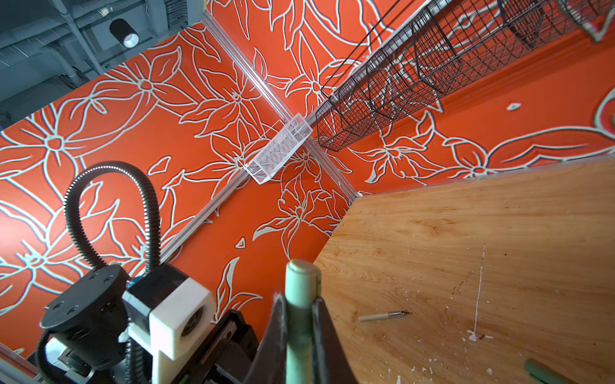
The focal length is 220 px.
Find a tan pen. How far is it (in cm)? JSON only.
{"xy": [396, 314], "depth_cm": 44.9}
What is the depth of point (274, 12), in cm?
63.2
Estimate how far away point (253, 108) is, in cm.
87.5
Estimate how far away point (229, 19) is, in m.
0.77
